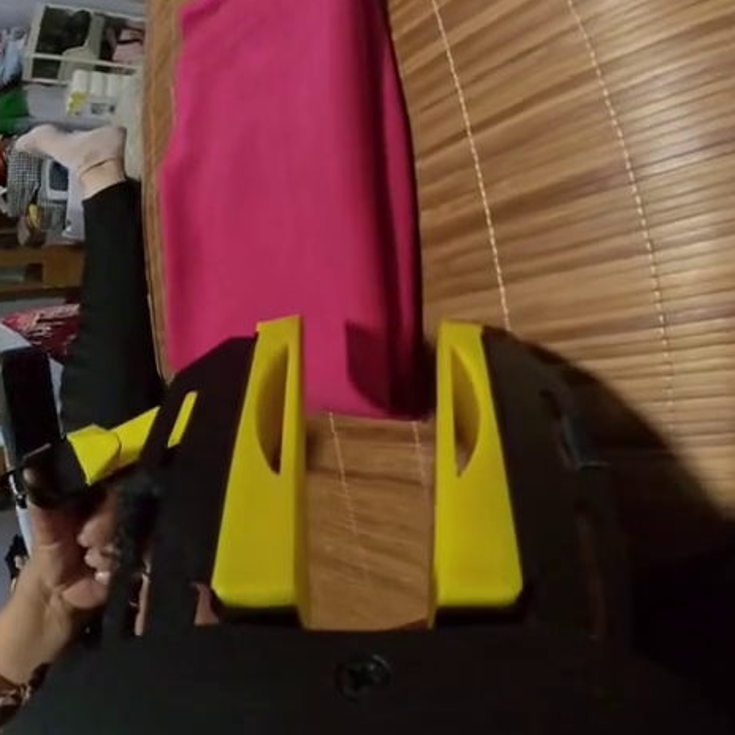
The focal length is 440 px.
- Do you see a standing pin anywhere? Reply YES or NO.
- NO
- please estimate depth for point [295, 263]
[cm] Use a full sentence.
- Point [295, 263] appears at a camera distance of 27.9 centimeters.
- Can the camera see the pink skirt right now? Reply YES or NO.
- YES
